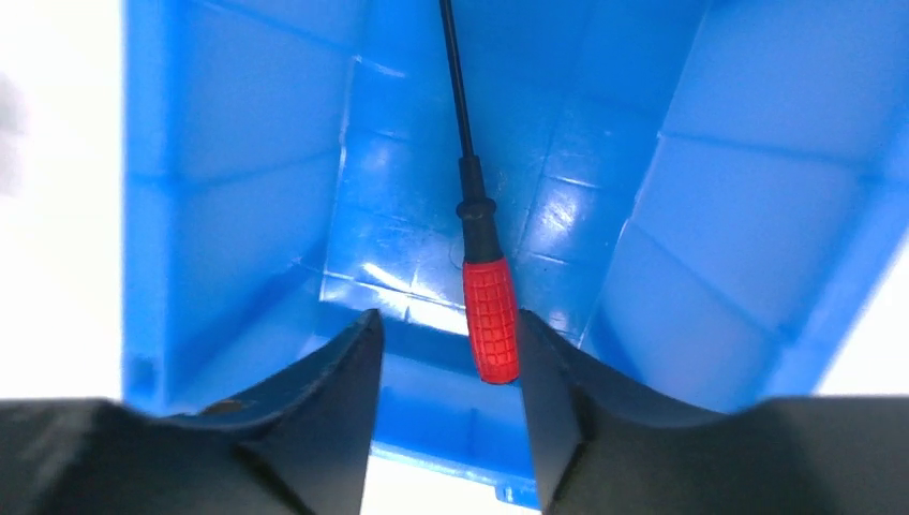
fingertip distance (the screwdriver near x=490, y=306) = 5.2 centimetres
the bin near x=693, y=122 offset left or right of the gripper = 8.5 centimetres right
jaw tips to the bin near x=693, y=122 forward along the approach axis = 6.0 centimetres
